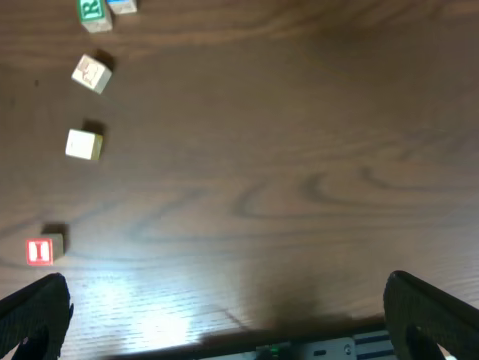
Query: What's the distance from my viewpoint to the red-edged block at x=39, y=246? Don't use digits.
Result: Fifteen inches.
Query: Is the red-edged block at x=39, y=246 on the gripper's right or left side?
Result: Left.
